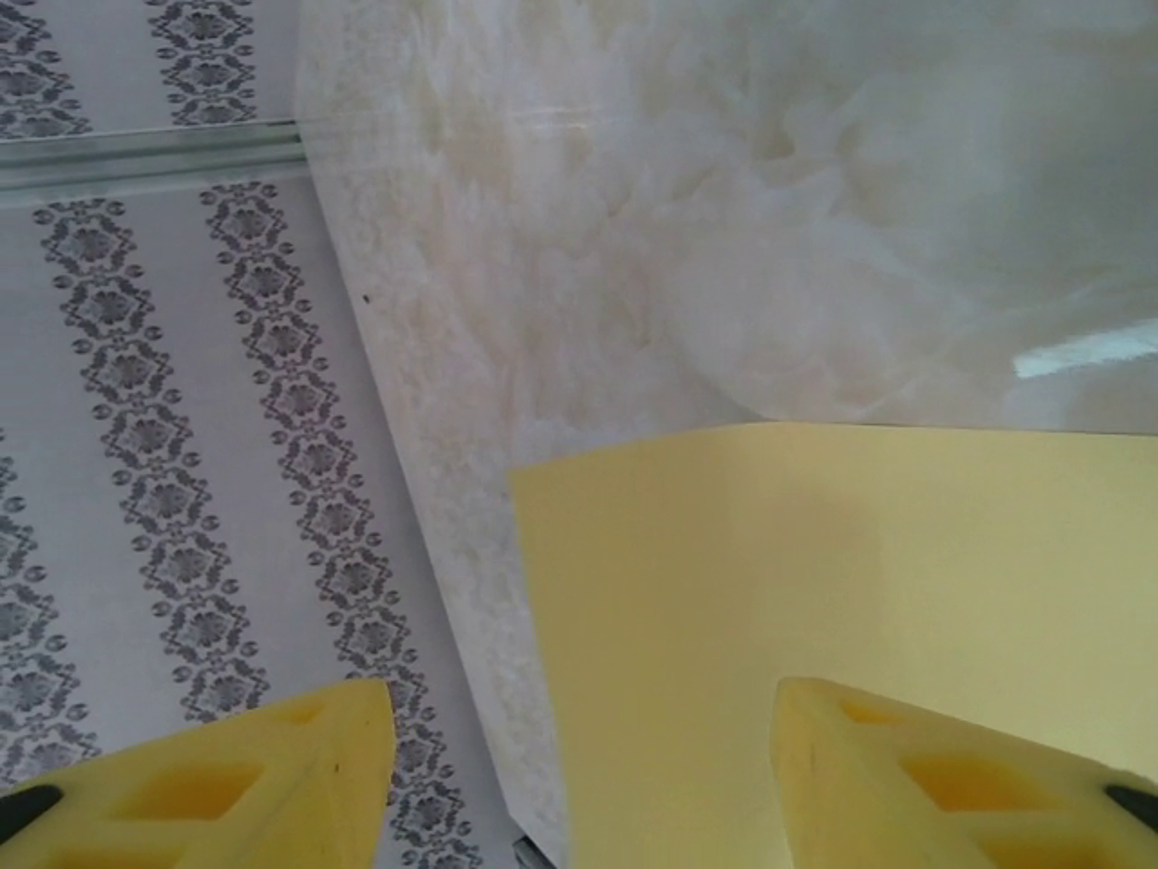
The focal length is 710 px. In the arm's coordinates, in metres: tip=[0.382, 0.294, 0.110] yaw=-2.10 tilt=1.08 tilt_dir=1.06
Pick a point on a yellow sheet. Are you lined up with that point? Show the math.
Yellow sheet: pixel (967, 574)
Going straight down, the gripper lands at: (1039, 515)
Gap right in the image ≈ -0.011 m
Gap up in the image ≈ -0.021 m
Image right, in the arm's axes = (cos(yaw), sin(yaw)) = (cos(-2.10), sin(-2.10)) = (-0.505, -0.863)
Image up, in the arm's axes = (-sin(yaw), cos(yaw)) = (0.863, -0.505)
Move = gap right * image right + gap up * image up = -0.011 * (-0.505, -0.863) + (-0.021) * (0.863, -0.505) = (-0.013, 0.020) m
Goal = tip + move = (0.382, 0.294) + (-0.013, 0.020) = (0.369, 0.314) m
Length of the move = sqrt((-0.013)^2 + 0.020^2) = 0.024 m
Lined up (within 0.02 m)? 0.024 >= 0.02, so no
